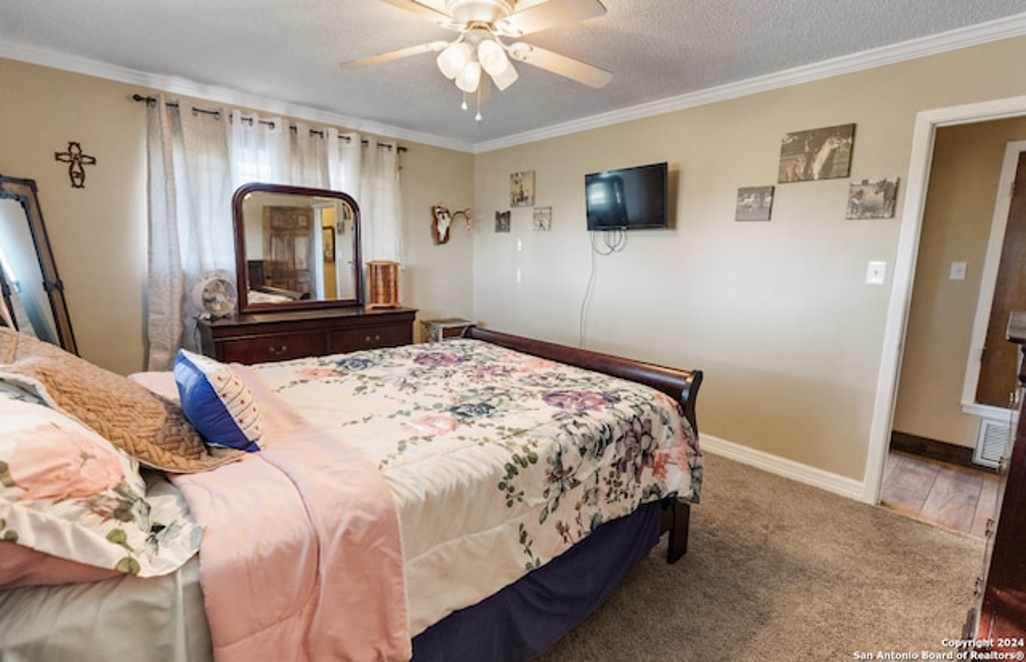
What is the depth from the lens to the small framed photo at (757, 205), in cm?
277.5
